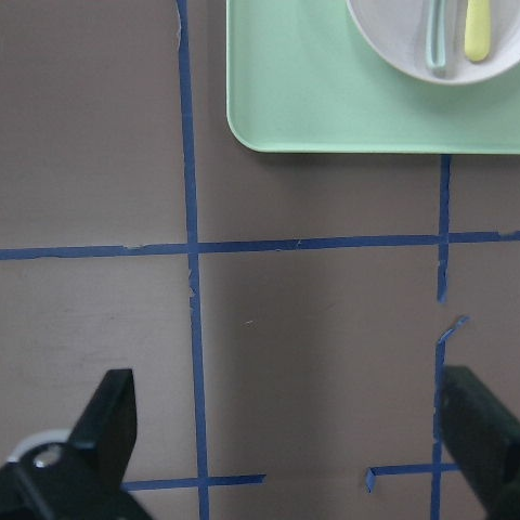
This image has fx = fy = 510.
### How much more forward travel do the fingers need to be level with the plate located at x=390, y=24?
Roughly 33.8 centimeters.

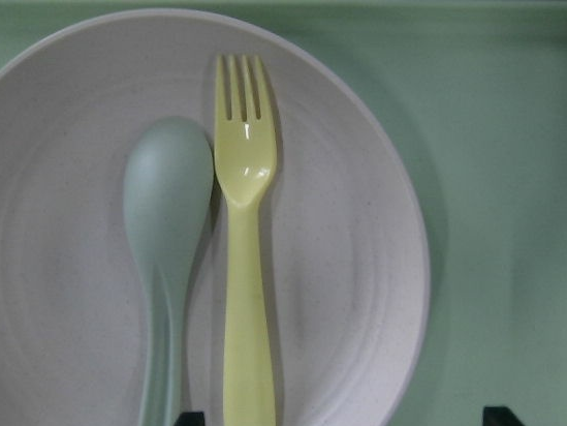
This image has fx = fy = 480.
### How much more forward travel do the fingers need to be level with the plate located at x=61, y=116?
Roughly 4.3 centimeters.

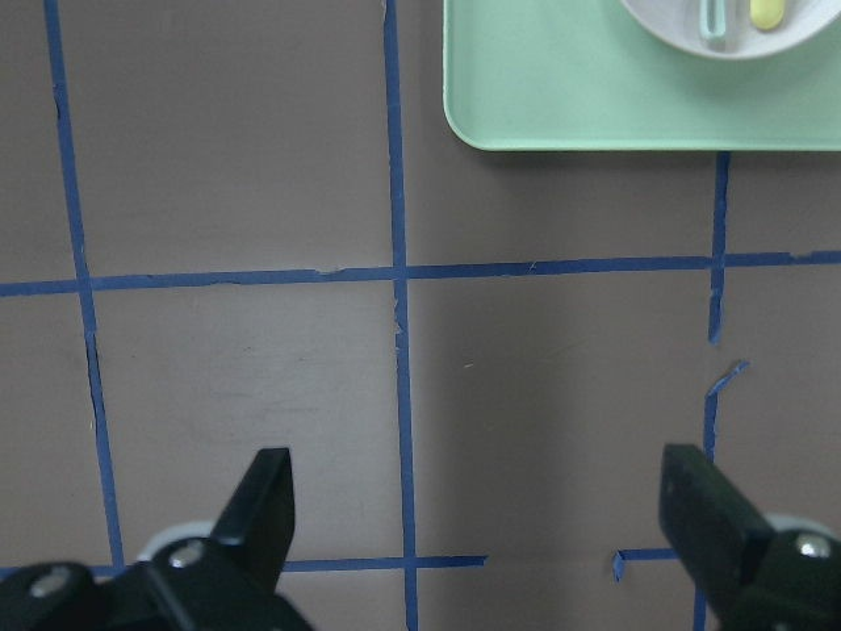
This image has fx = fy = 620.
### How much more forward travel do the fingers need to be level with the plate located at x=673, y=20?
Roughly 31.7 centimeters.

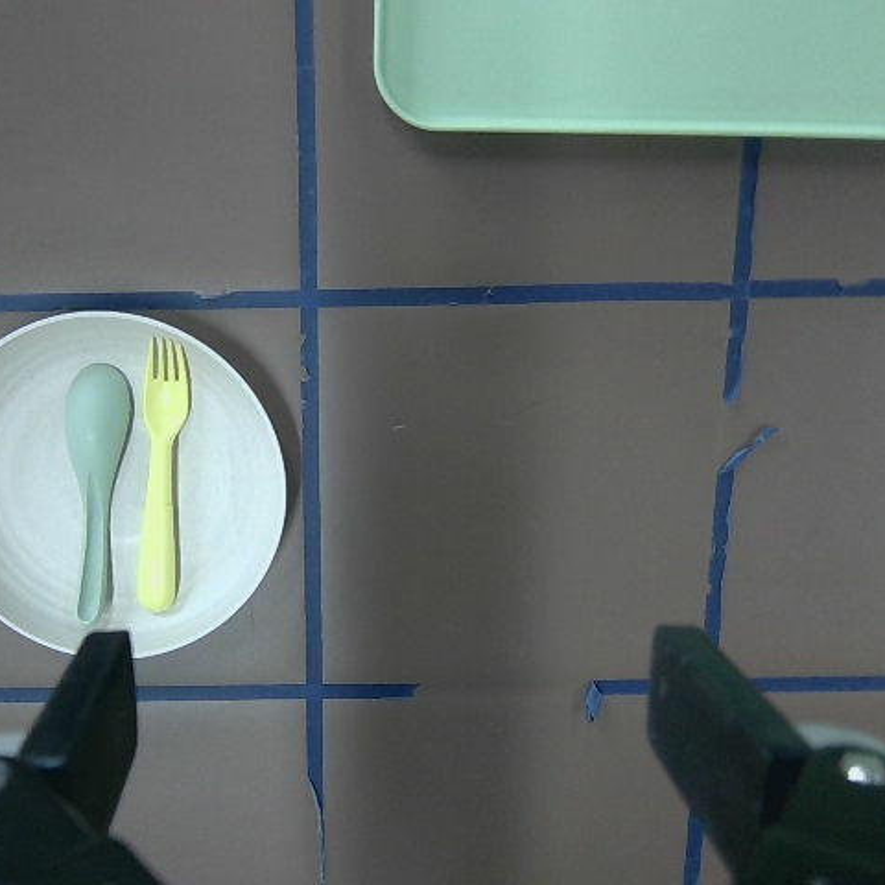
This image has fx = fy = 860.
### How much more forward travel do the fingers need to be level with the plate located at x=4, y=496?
Roughly 33.2 centimeters.

